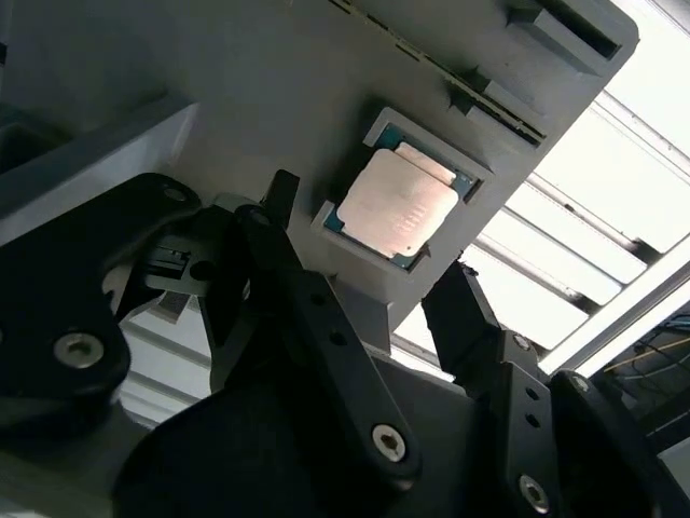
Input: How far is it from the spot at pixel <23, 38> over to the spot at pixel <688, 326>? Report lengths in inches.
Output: 60.6 inches
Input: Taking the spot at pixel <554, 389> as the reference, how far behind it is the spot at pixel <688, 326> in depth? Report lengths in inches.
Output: 43.0 inches
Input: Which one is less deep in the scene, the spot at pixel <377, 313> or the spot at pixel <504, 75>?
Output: the spot at pixel <504, 75>
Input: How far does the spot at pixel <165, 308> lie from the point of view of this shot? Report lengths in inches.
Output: 7.6 inches
